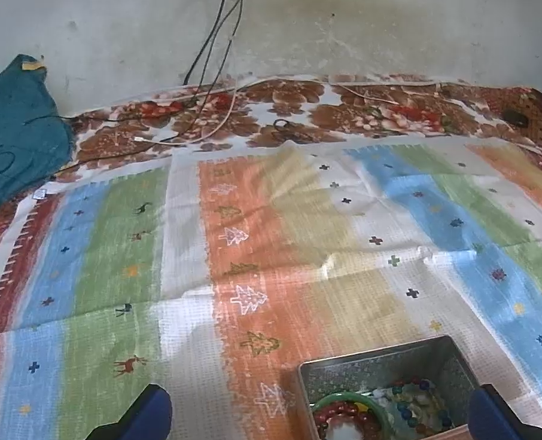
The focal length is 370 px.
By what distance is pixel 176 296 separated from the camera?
0.42 metres

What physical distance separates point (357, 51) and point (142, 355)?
102.8cm

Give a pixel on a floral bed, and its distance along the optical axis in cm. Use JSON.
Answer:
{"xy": [372, 102], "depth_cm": 97.3}

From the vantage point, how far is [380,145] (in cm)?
80.4

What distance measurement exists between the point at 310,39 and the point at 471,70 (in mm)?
578

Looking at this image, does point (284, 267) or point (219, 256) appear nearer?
point (284, 267)

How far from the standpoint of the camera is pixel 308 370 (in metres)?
0.27

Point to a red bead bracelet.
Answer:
[350,414]

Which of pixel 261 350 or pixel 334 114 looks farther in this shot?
pixel 334 114

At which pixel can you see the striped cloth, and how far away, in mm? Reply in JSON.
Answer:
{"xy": [252, 264], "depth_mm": 473}

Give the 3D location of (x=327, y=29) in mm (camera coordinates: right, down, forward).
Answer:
(147, -578, 989)

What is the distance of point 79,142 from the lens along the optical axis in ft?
2.81

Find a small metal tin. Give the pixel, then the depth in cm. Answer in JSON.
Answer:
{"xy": [450, 367], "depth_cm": 27.0}

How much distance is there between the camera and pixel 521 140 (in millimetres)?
888

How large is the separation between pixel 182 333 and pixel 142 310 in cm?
5.5

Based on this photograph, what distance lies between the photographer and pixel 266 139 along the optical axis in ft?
2.75

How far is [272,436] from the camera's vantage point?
0.882 ft

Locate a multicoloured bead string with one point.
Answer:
(423, 403)

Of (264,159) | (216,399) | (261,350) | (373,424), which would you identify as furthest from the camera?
(264,159)

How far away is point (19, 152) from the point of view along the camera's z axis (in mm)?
738

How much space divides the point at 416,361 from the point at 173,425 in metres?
0.23

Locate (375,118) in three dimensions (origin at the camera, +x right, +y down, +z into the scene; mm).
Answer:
(269, -277, 927)
